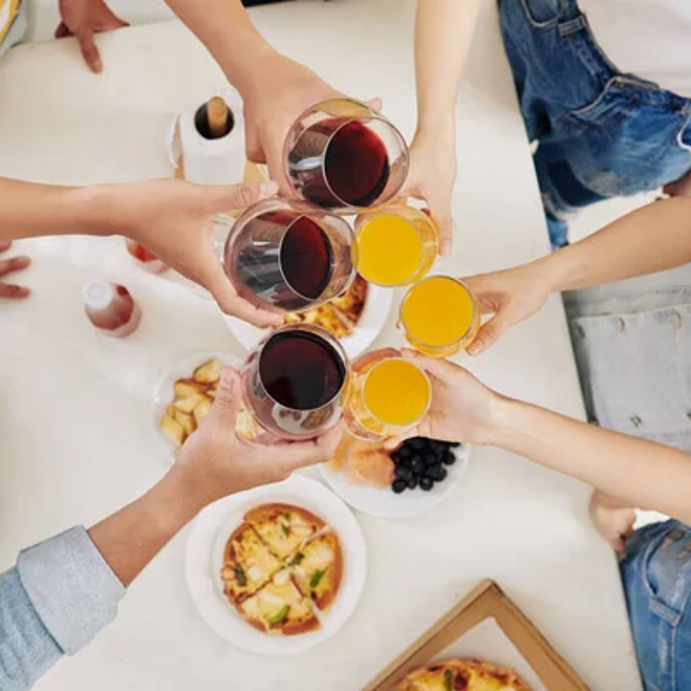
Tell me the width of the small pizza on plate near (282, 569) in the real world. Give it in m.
0.167 m
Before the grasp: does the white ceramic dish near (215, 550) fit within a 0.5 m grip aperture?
yes
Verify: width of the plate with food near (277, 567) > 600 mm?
no
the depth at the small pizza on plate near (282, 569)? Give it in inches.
53.8 in
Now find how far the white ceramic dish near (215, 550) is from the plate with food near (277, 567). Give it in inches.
3.6 in
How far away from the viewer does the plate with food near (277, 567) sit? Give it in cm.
136.8 cm
